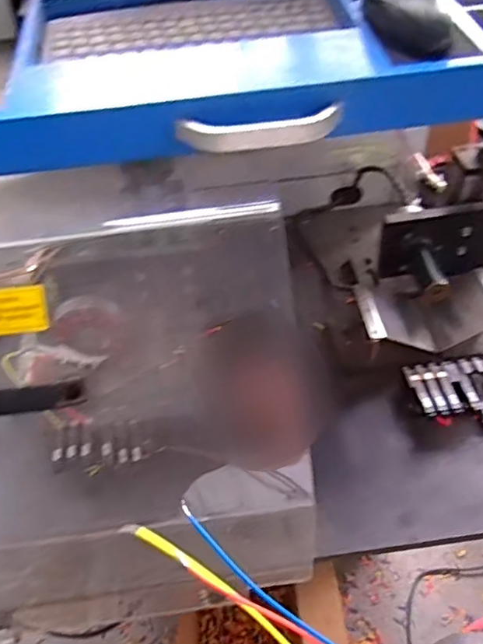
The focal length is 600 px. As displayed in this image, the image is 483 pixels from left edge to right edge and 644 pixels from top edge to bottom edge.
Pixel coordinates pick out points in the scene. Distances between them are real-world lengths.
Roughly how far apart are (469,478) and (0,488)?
1.912ft

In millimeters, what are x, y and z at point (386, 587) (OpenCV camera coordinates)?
(336, 616, 1318)

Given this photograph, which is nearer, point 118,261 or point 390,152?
point 118,261

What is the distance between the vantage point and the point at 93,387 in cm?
77.1

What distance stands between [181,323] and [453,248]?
1.242ft

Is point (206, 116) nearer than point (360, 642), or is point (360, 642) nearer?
point (206, 116)

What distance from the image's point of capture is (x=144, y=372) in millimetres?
784

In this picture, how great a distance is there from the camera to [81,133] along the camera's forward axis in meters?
0.53

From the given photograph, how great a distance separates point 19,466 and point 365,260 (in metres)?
0.57

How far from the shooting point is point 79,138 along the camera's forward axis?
534 mm

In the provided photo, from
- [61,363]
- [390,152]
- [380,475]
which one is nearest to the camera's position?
[380,475]

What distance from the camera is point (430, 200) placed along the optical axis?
96.2cm

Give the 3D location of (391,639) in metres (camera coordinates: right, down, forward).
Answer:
(0.333, 0.704, 1.243)

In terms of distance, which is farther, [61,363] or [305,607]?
[305,607]

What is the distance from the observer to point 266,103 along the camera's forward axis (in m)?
0.53

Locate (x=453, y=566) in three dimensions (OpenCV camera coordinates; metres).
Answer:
(0.500, 0.575, 1.340)

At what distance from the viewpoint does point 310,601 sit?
1221mm

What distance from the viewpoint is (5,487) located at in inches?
30.26

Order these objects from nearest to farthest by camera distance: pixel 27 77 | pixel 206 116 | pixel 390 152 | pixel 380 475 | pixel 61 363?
pixel 206 116 < pixel 27 77 < pixel 380 475 < pixel 61 363 < pixel 390 152

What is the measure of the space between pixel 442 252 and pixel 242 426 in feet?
1.18

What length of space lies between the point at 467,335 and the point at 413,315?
78 mm

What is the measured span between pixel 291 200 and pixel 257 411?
367 mm

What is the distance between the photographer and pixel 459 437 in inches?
27.56
